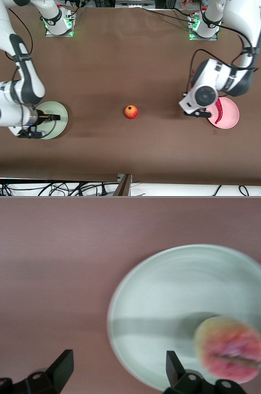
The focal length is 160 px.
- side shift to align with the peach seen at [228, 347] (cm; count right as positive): 11.8
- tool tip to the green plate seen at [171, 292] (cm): 11.3
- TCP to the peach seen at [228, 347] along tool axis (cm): 0.9
